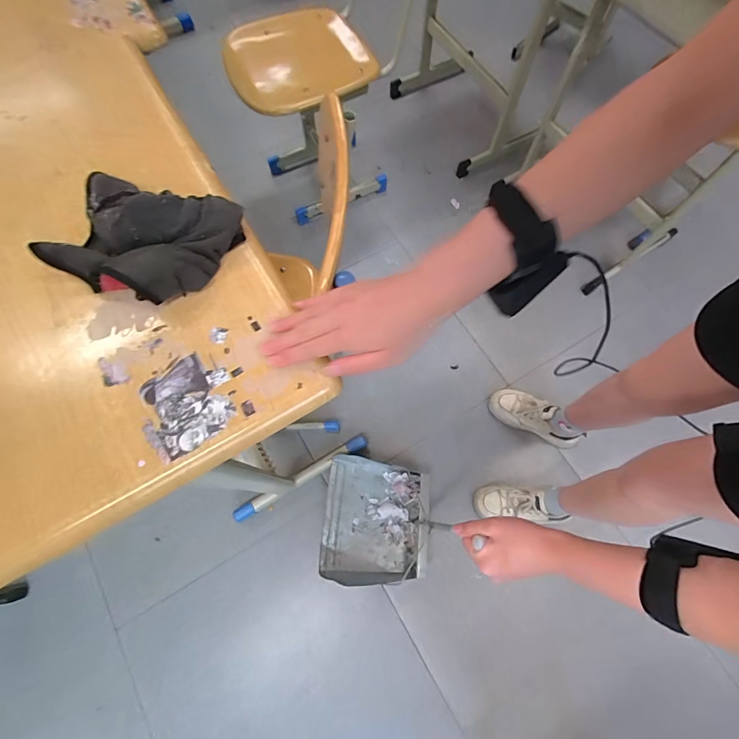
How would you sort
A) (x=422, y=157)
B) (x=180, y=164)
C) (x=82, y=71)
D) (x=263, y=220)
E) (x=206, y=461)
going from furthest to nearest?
(x=422, y=157)
(x=263, y=220)
(x=82, y=71)
(x=180, y=164)
(x=206, y=461)

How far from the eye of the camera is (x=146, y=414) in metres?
0.342

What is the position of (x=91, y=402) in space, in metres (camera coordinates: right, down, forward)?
(-0.248, 0.030, 0.344)

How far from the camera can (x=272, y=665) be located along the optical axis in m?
0.916

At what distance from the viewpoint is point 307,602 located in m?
0.957

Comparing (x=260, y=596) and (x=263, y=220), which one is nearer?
(x=260, y=596)

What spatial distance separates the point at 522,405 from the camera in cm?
104.9

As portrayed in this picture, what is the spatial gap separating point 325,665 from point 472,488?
1.809ft

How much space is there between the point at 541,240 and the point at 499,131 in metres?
1.275

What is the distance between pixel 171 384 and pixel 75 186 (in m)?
0.259

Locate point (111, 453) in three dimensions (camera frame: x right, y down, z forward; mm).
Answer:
(-221, 72, 330)

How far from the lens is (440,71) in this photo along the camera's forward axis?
155.5cm

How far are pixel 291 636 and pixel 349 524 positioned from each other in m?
0.291

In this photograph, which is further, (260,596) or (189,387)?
(260,596)

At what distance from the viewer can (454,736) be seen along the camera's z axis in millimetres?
839

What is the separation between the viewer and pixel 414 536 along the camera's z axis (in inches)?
39.42

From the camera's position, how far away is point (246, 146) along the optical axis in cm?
134.1

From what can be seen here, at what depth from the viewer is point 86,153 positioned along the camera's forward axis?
0.432 m

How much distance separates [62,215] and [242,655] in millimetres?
993

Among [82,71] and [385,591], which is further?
[385,591]

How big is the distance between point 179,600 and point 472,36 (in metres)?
2.097

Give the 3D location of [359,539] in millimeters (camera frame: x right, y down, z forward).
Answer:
(-25, 429, 972)

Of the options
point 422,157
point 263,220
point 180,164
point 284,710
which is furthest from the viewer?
point 422,157
